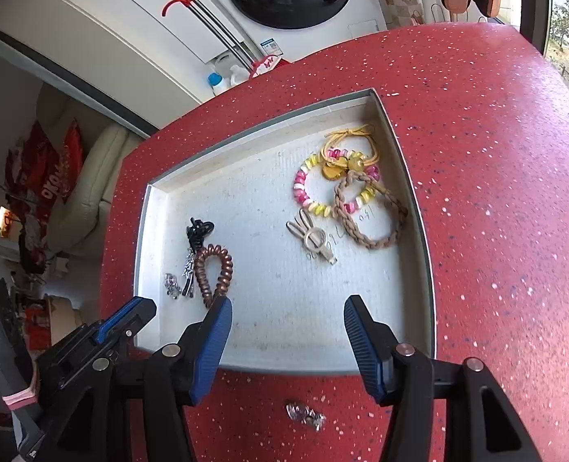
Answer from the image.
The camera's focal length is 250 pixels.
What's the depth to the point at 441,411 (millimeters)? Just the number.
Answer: 118
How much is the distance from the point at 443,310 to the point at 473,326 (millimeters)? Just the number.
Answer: 27
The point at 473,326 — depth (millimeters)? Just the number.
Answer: 128
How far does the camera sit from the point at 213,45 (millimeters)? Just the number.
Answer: 903
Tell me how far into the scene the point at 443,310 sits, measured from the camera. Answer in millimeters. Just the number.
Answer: 142
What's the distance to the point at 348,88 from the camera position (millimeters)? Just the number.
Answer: 231
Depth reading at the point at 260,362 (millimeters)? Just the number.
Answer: 191
